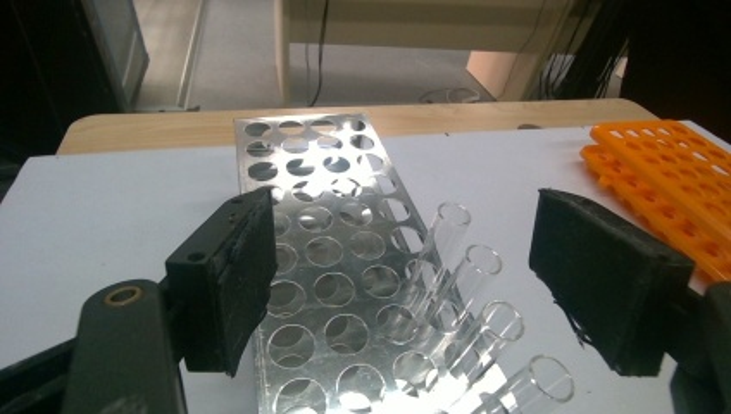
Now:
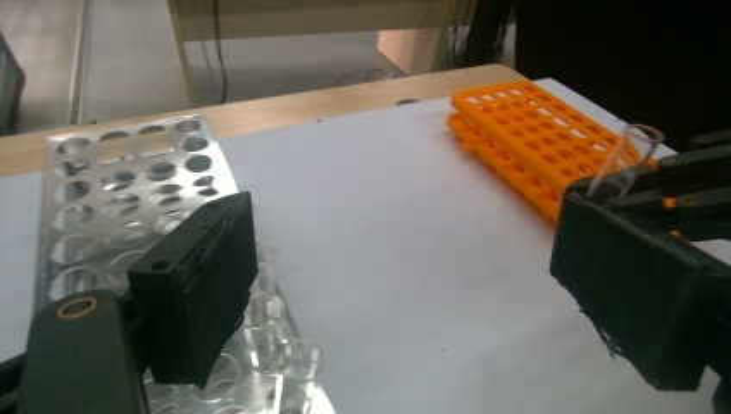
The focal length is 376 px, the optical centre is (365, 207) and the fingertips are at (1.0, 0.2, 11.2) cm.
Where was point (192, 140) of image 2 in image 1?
[360, 138]
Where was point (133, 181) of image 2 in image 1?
[313, 170]
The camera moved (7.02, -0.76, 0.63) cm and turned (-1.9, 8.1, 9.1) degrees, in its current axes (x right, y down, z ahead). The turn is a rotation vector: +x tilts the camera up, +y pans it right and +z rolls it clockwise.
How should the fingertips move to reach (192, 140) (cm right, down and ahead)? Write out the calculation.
Match in image 1: (360, 138)
Lens distortion: small
Corrected for the turn = (360, 138) rotated by (1.9, -8.1, -9.1) degrees = (294, 130)
Parallax in x = 294 − 192 = 102 px
Pixels from centre = 294 − 365 = -71 px
Depth = (focal length × move right − pixels from centre × move ahead) / parallax = (376 × 7.02 − (-71) × 0.63) / 102 = (2639.52 − (-44.73)) / 102 = 2684.25 / 102 = 26.3 cm
Right of the camera = (x − centre x) × depth / focal length = (192 − 365) × 26.3 / 376 = -12.1 cm
Down from the camera = (y − centre y) × depth / focal length = (140 − 207) × 26.3 / 376 = -4.7 cm
From the fingertips = (right, down, depth) − fingertips = (-12.1, -4.7, 26.3) − (1.0, 0.2, 11.2) = (-13.1, -4.9, 15.1) cm
If I closed now, would that point be between the fingertips? no
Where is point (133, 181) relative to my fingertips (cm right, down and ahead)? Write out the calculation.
Match in image 1: (313, 170)
Lens distortion: small
Corrected for the turn = (313, 170) rotated by (1.9, -8.1, -9.1) degrees = (251, 169)
Parallax in x = 251 − 133 = 118 px
Pixels from centre = 251 − 365 = -114 px
Depth = (focal length × move right − pixels from centre × move ahead) / parallax = (376 × 7.02 − (-114) × 0.63) / 118 = (2639.52 − (-71.82)) / 118 = 2711.34 / 118 = 23.0 cm
Right of the camera = (x − centre x) × depth / focal length = (133 − 365) × 23.0 / 376 = -14.2 cm
Down from the camera = (y − centre y) × depth / focal length = (181 − 207) × 23.0 / 376 = -1.6 cm
From the fingertips = (right, down, depth) − fingertips = (-14.2, -1.6, 23.0) − (1.0, 0.2, 11.2) = (-15.2, -1.8, 11.8) cm
If I closed now, would that point be between the fingertips? no
